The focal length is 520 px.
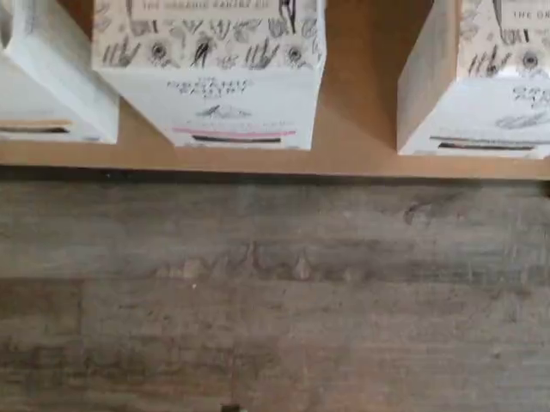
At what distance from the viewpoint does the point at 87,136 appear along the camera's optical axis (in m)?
0.435

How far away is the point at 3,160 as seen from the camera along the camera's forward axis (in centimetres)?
45.7

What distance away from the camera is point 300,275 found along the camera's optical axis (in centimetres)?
50.7

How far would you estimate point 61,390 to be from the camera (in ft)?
1.642

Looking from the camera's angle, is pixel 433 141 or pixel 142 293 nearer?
pixel 433 141

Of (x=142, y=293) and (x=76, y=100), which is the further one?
(x=142, y=293)

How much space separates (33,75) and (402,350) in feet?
1.260

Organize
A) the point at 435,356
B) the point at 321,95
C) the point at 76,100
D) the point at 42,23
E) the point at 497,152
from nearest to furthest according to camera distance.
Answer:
the point at 42,23
the point at 76,100
the point at 497,152
the point at 321,95
the point at 435,356

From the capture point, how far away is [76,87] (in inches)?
14.51

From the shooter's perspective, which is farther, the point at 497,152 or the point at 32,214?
the point at 32,214

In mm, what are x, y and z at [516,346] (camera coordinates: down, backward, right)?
(123, -492, 220)

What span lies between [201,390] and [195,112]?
0.281 metres

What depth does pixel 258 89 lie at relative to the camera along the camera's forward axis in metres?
0.299

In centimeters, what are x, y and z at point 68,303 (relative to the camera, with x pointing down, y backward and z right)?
(8.6, -51.1, -21.0)

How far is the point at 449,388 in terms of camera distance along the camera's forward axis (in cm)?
48.9

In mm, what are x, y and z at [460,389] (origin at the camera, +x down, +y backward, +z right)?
(163, -488, 166)

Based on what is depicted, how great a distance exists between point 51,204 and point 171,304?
158 millimetres

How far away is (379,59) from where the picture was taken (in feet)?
1.494

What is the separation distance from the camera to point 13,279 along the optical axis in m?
0.515

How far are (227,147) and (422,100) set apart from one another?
17.4 centimetres

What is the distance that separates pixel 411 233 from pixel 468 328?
104 millimetres

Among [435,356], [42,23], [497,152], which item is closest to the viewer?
[42,23]

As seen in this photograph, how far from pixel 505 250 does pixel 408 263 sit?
0.309ft
